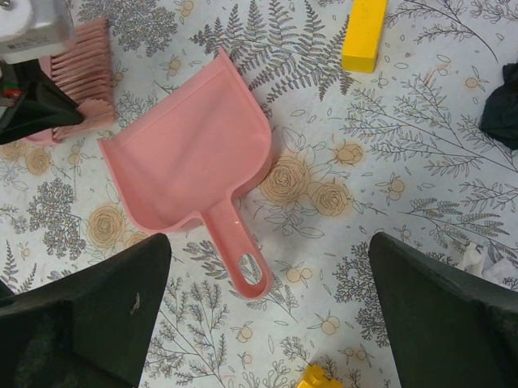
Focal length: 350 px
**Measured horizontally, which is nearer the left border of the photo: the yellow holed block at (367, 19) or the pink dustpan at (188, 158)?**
The pink dustpan

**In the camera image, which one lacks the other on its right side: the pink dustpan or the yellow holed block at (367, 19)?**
The yellow holed block

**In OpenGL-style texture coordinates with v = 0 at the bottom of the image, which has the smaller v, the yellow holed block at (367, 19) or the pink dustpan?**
The pink dustpan

